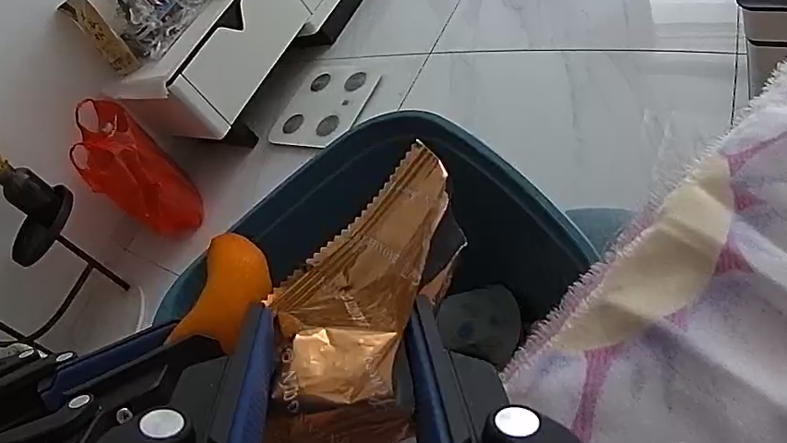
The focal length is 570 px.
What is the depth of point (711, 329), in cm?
10.2
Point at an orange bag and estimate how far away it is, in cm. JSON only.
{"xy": [116, 159], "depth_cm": 130.1}
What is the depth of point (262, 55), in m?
1.506
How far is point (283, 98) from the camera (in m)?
1.615
